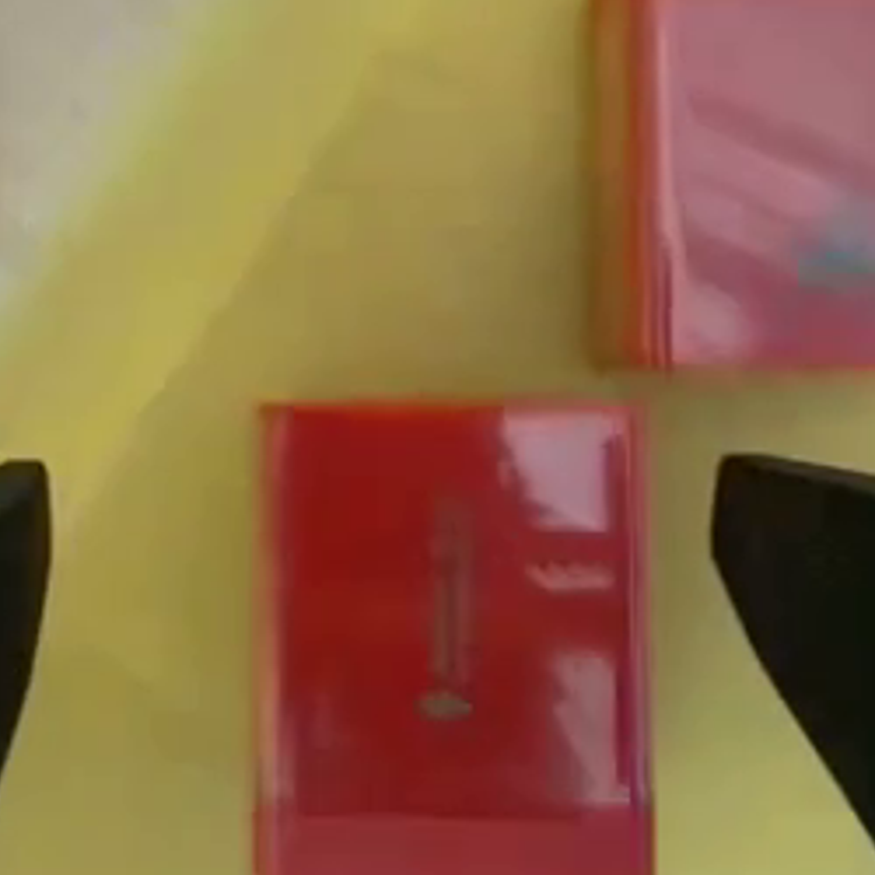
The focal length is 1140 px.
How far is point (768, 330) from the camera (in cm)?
12.5
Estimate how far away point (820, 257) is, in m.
0.125
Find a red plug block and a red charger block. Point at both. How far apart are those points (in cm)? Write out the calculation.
Red plug block: pixel (810, 26), depth ≈ 12.5 cm
Red charger block: pixel (453, 705), depth ≈ 11.7 cm
Gap in the image plane ≈ 8.3 cm
Depth gap = 12.5 - 11.7 = 0.8 cm
Distance = sqrt(gap in the image plane^2 + depth gap^2) = sqrt(8.3^2 + 0.8^2) = 8.3 cm
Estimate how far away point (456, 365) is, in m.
0.157
